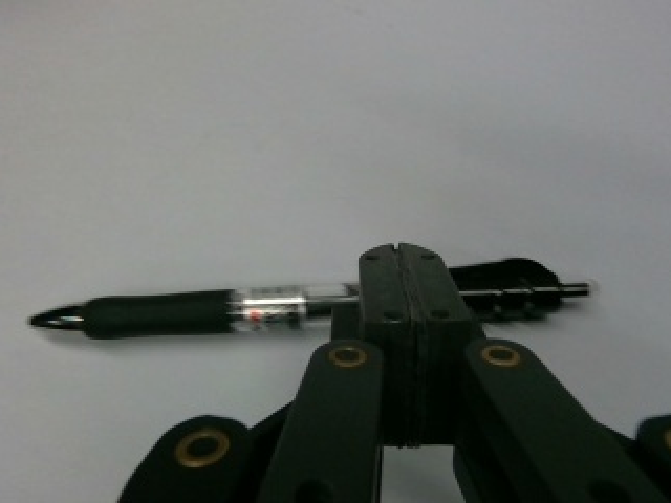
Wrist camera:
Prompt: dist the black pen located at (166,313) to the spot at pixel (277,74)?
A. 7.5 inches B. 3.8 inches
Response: B. 3.8 inches

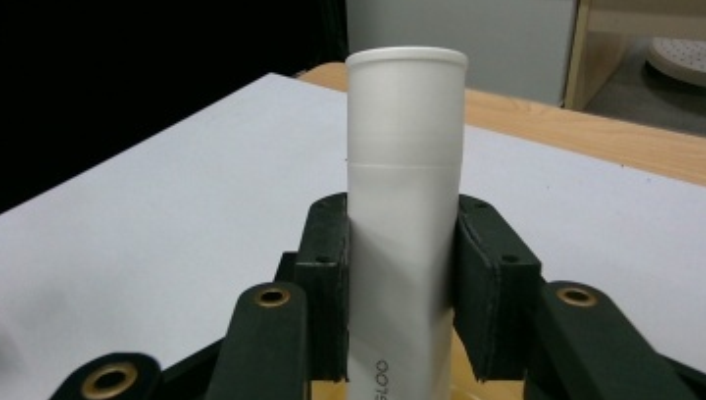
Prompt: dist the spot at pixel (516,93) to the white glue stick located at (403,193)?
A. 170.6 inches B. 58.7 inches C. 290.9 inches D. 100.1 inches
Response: B. 58.7 inches

